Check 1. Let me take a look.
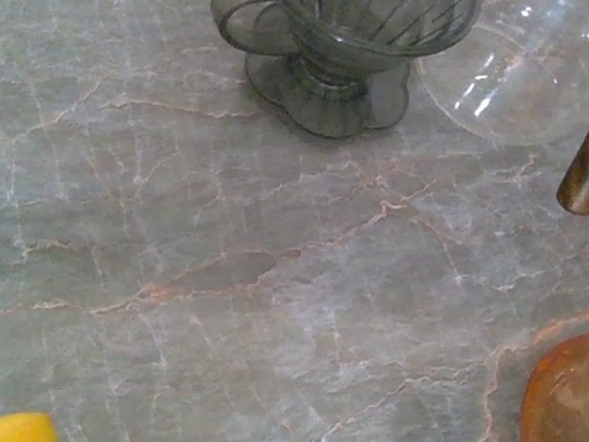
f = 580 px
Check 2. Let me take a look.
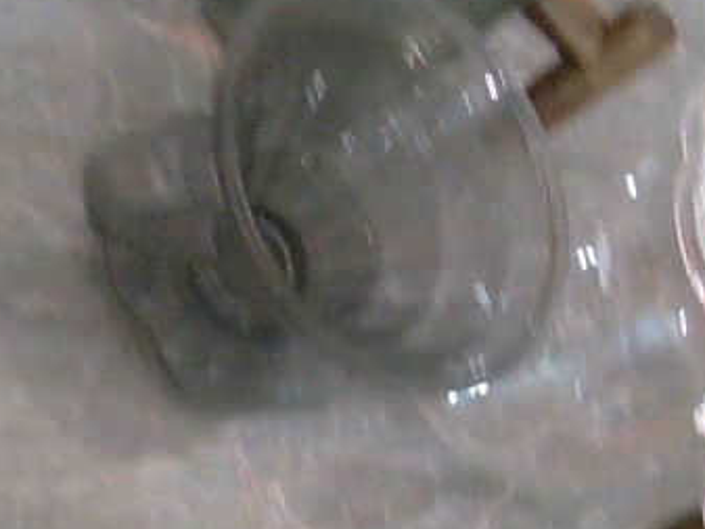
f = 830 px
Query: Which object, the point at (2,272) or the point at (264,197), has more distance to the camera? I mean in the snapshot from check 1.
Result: the point at (264,197)
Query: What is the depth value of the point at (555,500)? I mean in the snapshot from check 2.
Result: roughly 318 millimetres
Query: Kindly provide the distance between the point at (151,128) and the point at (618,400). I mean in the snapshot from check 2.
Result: roughly 226 millimetres
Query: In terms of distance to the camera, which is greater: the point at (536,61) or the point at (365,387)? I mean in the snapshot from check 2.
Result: the point at (536,61)
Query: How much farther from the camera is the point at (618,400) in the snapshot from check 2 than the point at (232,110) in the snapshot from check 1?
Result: 52 millimetres
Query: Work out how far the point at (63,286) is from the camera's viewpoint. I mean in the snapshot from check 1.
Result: roughly 250 millimetres
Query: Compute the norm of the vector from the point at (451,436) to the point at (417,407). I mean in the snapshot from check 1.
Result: roughly 20 millimetres
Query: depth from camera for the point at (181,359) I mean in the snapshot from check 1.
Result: roughly 248 millimetres
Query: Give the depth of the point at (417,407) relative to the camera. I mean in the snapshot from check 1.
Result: roughly 259 millimetres
